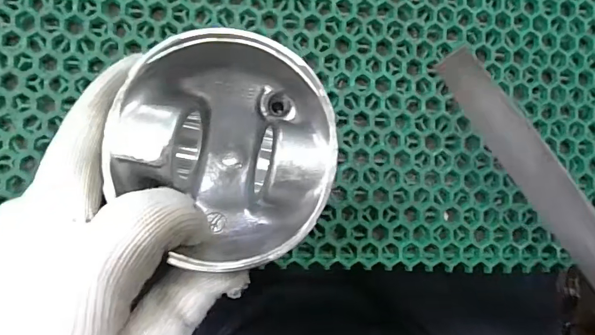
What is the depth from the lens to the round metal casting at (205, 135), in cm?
17.6
